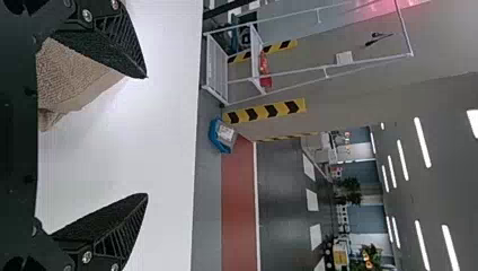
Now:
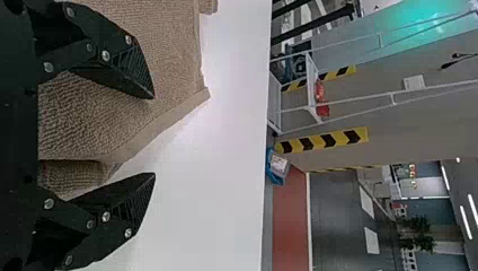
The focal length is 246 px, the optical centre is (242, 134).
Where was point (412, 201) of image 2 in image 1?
[346, 164]
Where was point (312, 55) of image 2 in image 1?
[257, 27]
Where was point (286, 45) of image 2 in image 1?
[233, 15]
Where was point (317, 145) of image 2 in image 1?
[261, 115]
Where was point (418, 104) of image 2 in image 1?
[347, 77]
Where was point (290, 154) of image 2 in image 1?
[237, 124]
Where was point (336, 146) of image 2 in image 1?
[278, 116]
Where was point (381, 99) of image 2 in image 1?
[315, 73]
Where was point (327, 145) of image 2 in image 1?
[270, 115]
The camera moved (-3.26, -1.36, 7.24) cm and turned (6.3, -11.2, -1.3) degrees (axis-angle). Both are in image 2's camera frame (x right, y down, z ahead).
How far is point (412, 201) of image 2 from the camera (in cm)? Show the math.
Same point in image 1: (346, 164)
Lens distortion: small
With the camera's turn undone = (346, 164) rotated by (-6.3, 11.2, 1.3) degrees = (411, 200)
Shift in x = 411 - 412 = -1 px, too small to triangulate
Estimated depth ≈ 1115.5 cm
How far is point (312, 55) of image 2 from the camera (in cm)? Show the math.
Same point in image 1: (257, 27)
Lens distortion: small
With the camera's turn undone = (257, 27) rotated by (-6.3, 11.2, 1.3) degrees = (307, 56)
Shift in x = 307 - 312 = -5 px, too small to triangulate
Estimated depth ≈ 243.9 cm
